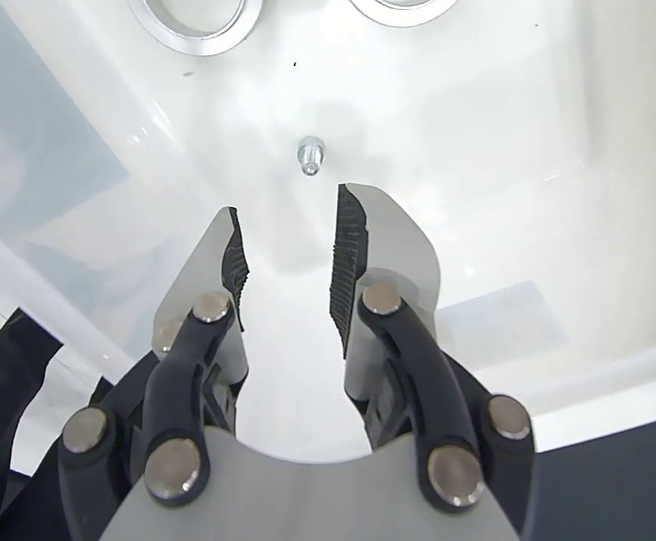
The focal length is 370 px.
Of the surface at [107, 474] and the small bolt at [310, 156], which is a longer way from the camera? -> small bolt at [310, 156]
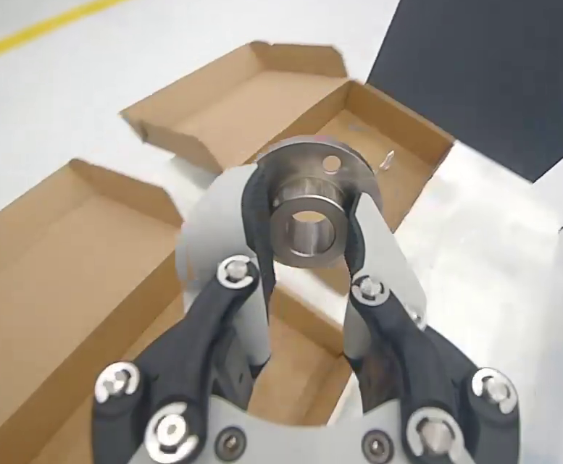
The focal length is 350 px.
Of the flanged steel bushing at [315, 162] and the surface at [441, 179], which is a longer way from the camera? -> surface at [441, 179]
